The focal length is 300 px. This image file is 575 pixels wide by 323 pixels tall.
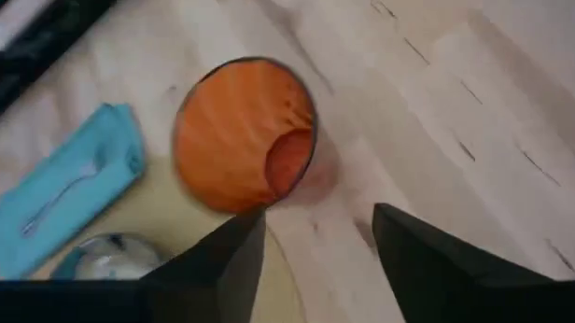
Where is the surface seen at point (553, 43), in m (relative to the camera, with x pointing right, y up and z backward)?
(0.190, 0.085, -0.213)

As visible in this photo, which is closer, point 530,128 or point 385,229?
point 385,229

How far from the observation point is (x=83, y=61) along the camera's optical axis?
0.409 meters

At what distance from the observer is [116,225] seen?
13.10 inches

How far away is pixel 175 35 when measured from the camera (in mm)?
354

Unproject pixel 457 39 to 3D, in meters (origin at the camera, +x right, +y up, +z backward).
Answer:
(0.135, 0.097, -0.238)

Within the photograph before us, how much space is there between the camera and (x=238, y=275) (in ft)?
0.234

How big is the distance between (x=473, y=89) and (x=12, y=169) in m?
0.564

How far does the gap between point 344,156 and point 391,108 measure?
0.178 feet

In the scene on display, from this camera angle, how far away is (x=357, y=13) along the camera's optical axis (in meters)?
0.274

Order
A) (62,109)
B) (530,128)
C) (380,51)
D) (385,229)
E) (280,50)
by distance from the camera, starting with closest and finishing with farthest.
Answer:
(385,229)
(530,128)
(380,51)
(280,50)
(62,109)

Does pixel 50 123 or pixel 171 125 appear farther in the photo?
pixel 50 123

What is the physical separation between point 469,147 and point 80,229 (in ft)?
1.313

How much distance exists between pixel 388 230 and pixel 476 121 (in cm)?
17.9

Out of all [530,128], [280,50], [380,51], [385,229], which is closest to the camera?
[385,229]

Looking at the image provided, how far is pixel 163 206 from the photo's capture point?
1.027 ft

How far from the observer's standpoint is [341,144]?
0.846 ft

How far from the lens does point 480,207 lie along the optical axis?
21.2cm

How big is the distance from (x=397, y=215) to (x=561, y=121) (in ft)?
0.637

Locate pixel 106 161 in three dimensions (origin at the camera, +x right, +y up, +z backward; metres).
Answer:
(-0.199, -0.001, -0.334)

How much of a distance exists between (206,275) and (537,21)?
0.936 ft

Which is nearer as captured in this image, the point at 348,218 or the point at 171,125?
the point at 348,218

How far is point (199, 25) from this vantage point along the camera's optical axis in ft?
1.126
